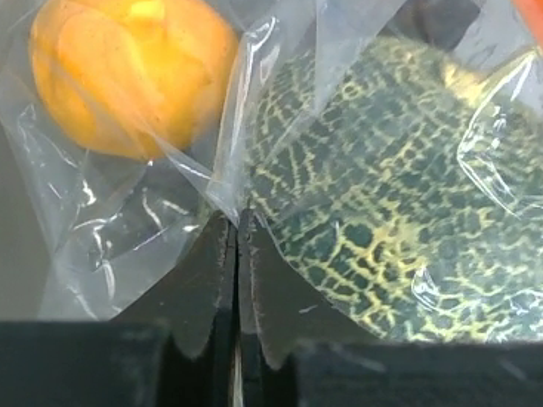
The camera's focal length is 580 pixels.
Prompt: How far must the fingertips go to be at the dark green netted melon? Answer in a sentence.
Response: The distance separating the dark green netted melon from the fingertips is 47 mm.

Prompt: How far sideways must you move the gripper to be aligned with the small orange at (132, 54)? Answer in a sentence.
Response: Measured left/right from the fingertips, the small orange at (132, 54) sits 33 mm to the left.

Prompt: Determine the axial distance between the fingertips and the small orange at (132, 54). Answer in a sentence.
Response: The forward offset of the small orange at (132, 54) from the gripper's fingertips along the tool axis is 58 mm.

